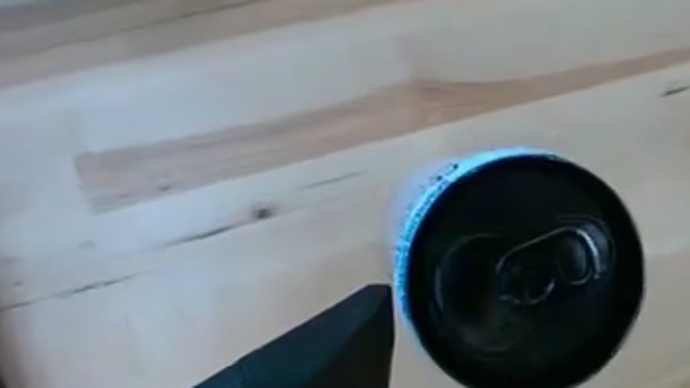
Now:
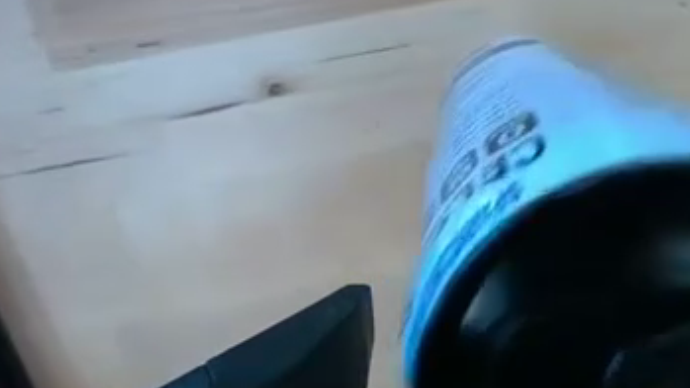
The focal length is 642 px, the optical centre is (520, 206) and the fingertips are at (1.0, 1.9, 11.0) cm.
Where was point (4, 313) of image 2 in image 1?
out of view
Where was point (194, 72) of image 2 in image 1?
[201, 205]
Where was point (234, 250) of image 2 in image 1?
[226, 344]
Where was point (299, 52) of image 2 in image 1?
[279, 185]
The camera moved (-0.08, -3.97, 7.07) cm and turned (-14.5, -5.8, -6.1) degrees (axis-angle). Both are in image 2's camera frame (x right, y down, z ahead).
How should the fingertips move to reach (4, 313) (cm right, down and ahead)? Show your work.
Same point in image 1: out of view, so can't triangulate
Depth by eye ≈ 22.1 cm
Right of the camera ≈ -18.0 cm
Down from the camera ≈ 3.8 cm
From the fingertips = (right, down, depth) - fingertips = (-18.0, 3.8, 22.1) - (1.0, 1.9, 11.0) = (-19.0, 1.9, 11.1) cm
If I closed now, would that point be between the fingertips? no
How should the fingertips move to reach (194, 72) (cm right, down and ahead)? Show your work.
Same point in image 1: (201, 205)
Lens distortion: small
Without the rotation = (201, 205) rotated by (14.5, 5.8, 6.1) degrees = (279, 12)
Shift in x = 279 - 194 = 85 px
Pixels from centre = 279 - 520 = -241 px
Depth = (focal length * move right - pixels from centre * move ahead) / shift = (642 * (-0.08) - (-241) * 7.07) / 85 = (-51.36 - (-1703.87)) / 85 = 1652.51 / 85 = 19.4 cm
Right of the camera = (x - centre x) * depth / focal length = (194 - 520) * 19.4 / 642 = -9.9 cm
Down from the camera = (y - centre y) * depth / focal length = (72 - 206) * 19.4 / 642 = -4.0 cm
From the fingertips = (right, down, depth) - fingertips = (-9.9, -4.0, 19.4) - (1.0, 1.9, 11.0) = (-10.9, -5.9, 8.4) cm
If I closed now, would that point be between the fingertips? no
